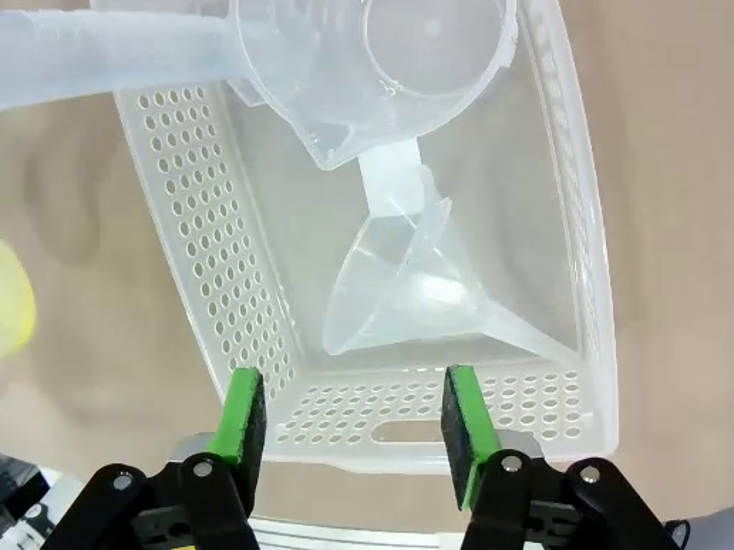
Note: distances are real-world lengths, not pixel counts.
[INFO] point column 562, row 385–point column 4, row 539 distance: 0.91 metres
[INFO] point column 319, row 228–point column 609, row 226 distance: 0.17 metres
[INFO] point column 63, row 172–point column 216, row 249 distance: 0.19 metres
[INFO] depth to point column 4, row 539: 0.65 metres
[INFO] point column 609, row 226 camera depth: 0.26 metres
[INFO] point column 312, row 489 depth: 0.41 metres
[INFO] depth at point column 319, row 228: 0.31 metres
